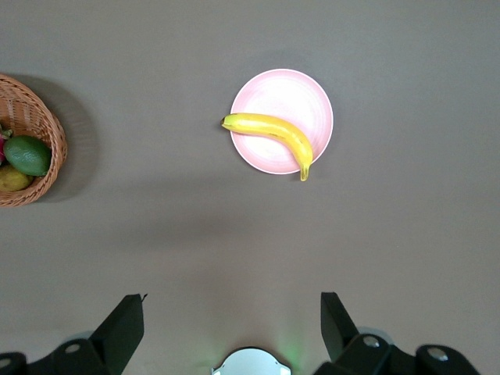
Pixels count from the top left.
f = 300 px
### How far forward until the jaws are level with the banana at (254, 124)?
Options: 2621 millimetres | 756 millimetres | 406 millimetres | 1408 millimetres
406 millimetres

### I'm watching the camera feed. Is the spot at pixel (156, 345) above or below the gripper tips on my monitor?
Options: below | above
below

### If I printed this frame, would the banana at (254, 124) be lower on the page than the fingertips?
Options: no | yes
no

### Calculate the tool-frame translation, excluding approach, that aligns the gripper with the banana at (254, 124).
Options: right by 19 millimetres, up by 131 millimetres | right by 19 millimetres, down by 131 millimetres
right by 19 millimetres, up by 131 millimetres

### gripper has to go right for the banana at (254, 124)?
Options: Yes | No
Yes

